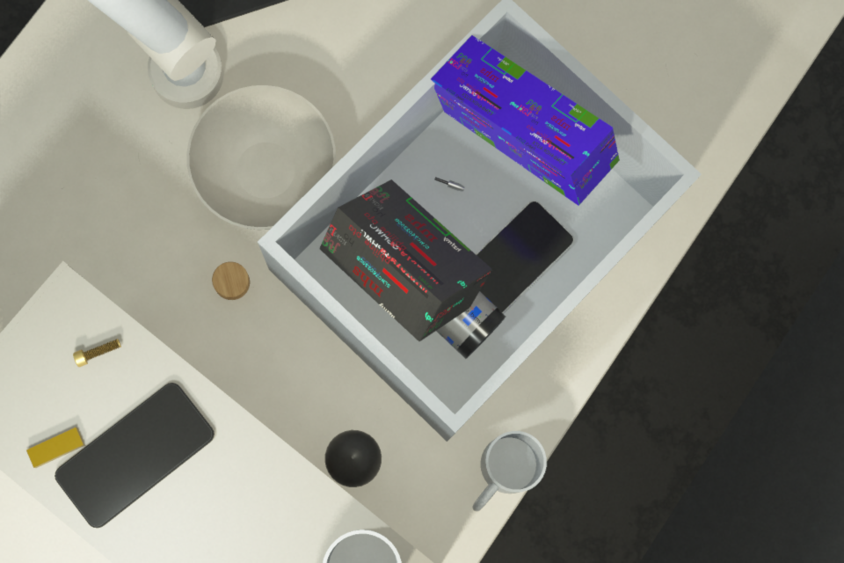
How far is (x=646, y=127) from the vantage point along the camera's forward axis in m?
1.55

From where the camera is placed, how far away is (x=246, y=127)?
169.6 centimetres

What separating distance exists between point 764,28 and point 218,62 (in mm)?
690

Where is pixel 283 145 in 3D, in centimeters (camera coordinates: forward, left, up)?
(170.3, 17.1, 16.8)

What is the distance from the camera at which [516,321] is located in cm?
167.7

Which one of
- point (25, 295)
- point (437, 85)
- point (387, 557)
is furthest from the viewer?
point (25, 295)

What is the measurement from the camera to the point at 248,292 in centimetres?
167.5

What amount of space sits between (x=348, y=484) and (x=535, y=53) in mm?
544

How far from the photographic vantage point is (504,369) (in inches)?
58.99

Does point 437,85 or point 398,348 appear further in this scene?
point 398,348

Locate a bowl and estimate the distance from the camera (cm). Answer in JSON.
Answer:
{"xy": [258, 154], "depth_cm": 170.1}

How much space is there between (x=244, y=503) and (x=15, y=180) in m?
0.59

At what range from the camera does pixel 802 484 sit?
1.87m

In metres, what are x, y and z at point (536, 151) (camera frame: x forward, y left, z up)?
(1.481, -0.123, 0.139)

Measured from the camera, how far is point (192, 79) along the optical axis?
5.458ft

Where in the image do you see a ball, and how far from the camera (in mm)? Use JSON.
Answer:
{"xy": [352, 458], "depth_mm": 1578}

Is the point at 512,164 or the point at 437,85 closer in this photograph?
the point at 437,85

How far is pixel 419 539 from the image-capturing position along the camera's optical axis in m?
1.63

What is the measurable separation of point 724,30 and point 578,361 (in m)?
0.47
